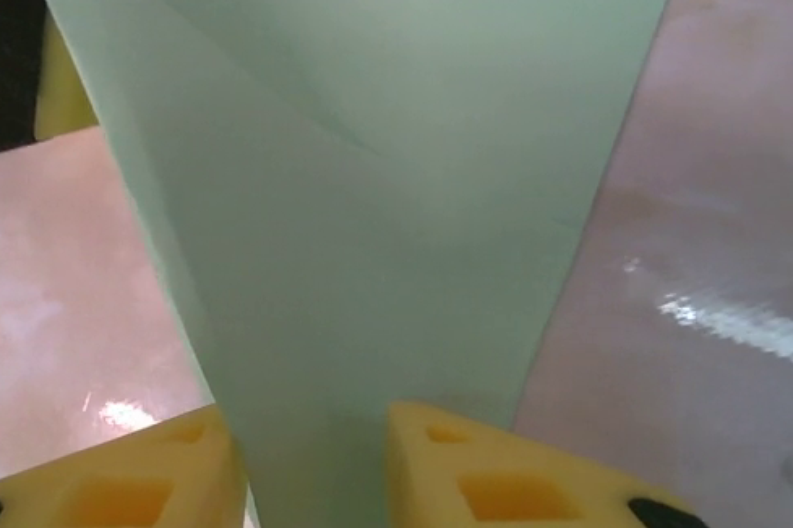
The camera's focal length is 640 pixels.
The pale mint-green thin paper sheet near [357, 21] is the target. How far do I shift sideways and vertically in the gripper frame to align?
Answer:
right 0.7cm / up 5.2cm
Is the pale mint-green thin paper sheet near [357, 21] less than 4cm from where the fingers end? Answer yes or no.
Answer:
no
